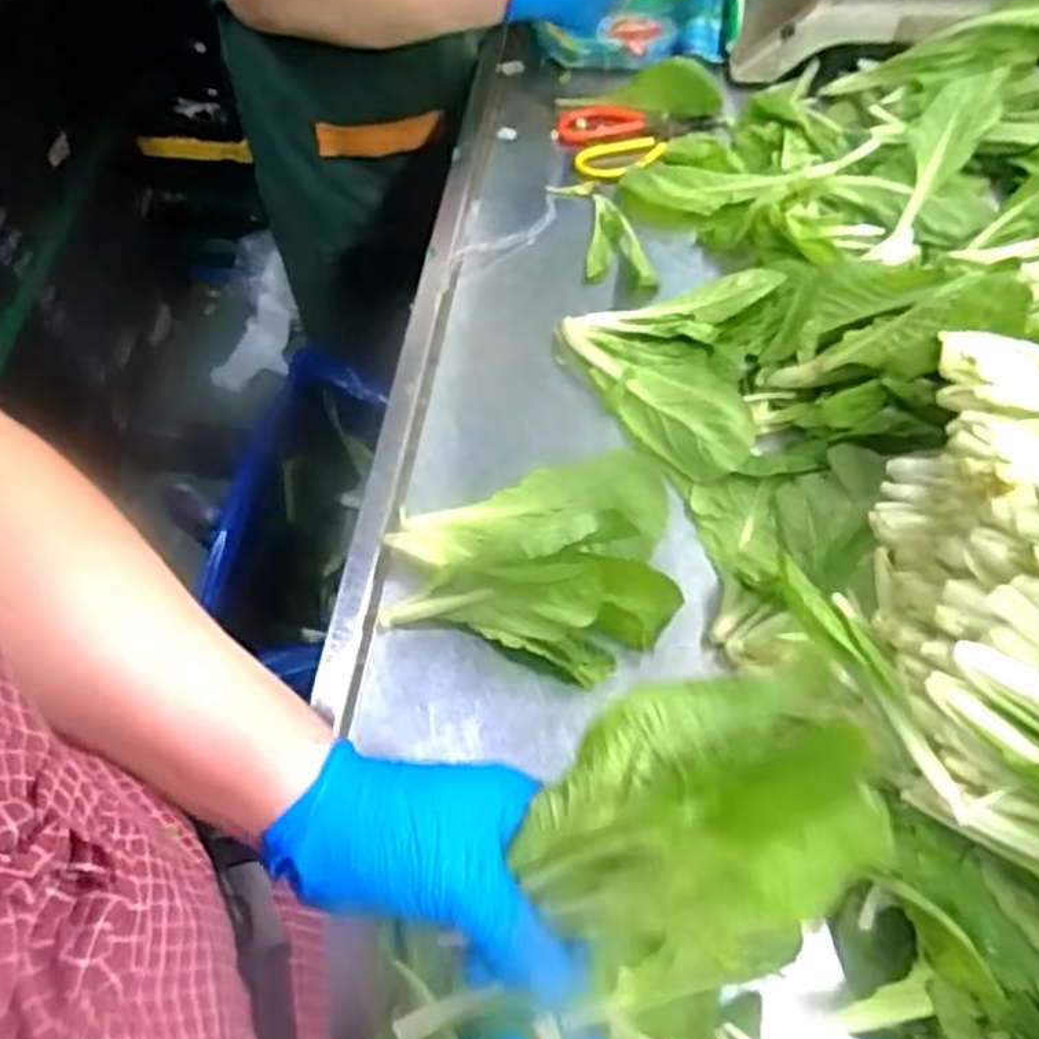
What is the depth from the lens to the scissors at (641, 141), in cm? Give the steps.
Edges: (557, 119), (719, 119)
Real size parallel to the image plane ≈ 16.1 cm
Apparent size = 719 − 557 = 162 px
Focal length ≈ 870 px
Distance = focal length × real size ÷ apparent size = 870 × 16.1 ÷ 162 = 86.5 cm
